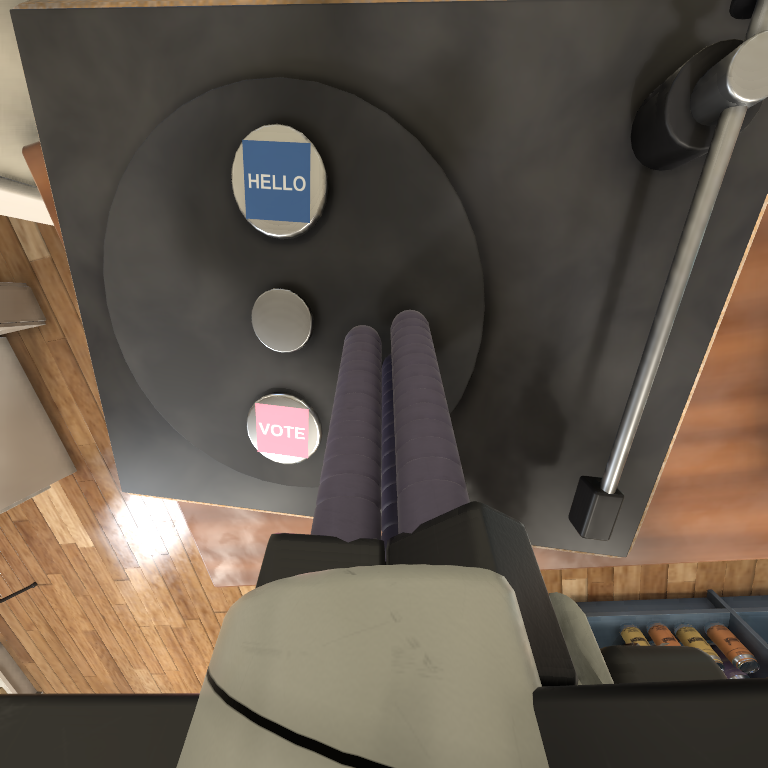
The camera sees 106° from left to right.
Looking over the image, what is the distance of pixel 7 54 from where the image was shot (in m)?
0.17

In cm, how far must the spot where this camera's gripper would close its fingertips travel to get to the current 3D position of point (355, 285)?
3.1

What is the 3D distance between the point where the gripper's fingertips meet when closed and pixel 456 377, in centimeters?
4.0

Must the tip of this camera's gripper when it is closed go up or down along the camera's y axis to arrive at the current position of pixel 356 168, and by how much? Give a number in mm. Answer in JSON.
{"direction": "up", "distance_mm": 72}

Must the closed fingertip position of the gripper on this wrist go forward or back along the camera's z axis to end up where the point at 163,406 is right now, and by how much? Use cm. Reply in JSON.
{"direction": "forward", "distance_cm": 3.2}

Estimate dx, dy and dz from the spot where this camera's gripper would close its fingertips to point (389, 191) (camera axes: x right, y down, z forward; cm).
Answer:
(-0.1, -6.3, -1.2)

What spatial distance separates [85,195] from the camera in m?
0.15

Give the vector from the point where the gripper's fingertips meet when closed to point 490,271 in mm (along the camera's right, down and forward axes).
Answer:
(49, -33, 2)

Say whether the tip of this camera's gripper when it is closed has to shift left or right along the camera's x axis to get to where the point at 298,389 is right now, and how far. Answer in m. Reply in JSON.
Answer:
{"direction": "left", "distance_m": 0.050}

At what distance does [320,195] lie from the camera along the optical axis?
0.414 feet

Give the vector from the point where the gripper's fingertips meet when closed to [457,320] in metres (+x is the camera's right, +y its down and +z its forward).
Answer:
(0.033, -0.009, 0.001)

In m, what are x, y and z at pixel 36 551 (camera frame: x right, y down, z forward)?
(-1.715, 0.827, 1.427)

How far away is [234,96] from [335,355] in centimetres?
11.8

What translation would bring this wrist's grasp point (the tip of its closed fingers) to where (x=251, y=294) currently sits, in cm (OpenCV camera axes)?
(-7.0, -2.3, 0.7)

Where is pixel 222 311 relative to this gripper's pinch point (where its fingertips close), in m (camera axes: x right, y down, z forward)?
(-0.087, -0.016, 0.012)

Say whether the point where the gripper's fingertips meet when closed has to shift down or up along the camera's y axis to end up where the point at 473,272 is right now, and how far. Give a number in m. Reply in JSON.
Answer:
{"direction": "up", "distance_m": 0.029}

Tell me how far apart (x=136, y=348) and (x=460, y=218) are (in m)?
0.18

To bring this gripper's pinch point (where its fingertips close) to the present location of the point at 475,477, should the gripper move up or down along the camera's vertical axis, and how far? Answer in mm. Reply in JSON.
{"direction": "down", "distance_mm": 78}

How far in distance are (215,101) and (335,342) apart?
0.374ft

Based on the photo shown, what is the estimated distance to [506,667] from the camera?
0.03 metres
